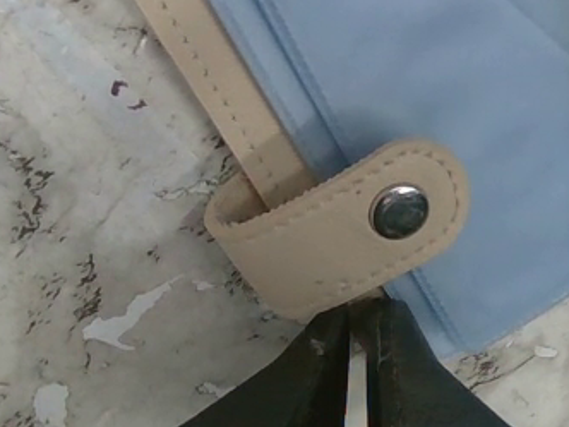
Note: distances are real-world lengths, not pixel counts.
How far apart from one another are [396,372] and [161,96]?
6.1 cm

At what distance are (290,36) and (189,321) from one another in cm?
5.9

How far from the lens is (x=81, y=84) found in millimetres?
125

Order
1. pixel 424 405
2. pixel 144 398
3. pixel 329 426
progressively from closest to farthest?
pixel 424 405 < pixel 329 426 < pixel 144 398

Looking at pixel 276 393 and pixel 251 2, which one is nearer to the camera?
pixel 276 393

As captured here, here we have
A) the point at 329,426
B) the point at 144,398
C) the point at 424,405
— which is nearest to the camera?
the point at 424,405

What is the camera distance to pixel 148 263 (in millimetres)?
140

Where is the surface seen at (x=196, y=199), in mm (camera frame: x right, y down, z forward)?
(-15, -2, 136)

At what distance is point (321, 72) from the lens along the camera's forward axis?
121 mm

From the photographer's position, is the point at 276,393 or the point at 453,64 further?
the point at 453,64

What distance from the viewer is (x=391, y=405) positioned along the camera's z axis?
3.51 inches

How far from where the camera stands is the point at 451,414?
8.4cm

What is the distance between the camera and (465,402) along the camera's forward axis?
89mm

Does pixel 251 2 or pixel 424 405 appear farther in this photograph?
pixel 251 2

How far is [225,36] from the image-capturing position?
11.8 centimetres

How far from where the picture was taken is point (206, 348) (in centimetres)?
14.9

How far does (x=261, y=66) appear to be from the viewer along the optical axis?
12.0 centimetres

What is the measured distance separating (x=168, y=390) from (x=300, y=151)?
0.190 feet

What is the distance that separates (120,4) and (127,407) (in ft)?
0.254

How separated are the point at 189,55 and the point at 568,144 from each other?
69 millimetres

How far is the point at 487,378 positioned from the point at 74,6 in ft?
0.373

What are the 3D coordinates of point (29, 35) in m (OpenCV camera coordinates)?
(-0.038, -0.027, 0.121)

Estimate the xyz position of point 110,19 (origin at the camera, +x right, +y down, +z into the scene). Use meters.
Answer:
(-0.027, -0.030, 0.122)
